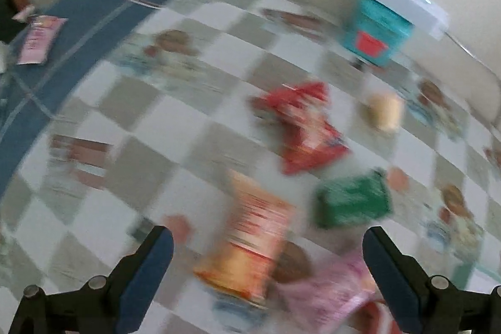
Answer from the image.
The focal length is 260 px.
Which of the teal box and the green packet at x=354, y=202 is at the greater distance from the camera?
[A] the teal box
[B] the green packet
[A] the teal box
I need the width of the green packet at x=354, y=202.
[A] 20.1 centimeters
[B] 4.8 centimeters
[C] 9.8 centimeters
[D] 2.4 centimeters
[B] 4.8 centimeters
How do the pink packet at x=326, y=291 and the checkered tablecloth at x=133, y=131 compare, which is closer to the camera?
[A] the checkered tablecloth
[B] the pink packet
[B] the pink packet
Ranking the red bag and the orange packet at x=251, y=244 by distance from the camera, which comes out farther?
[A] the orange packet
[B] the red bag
[B] the red bag
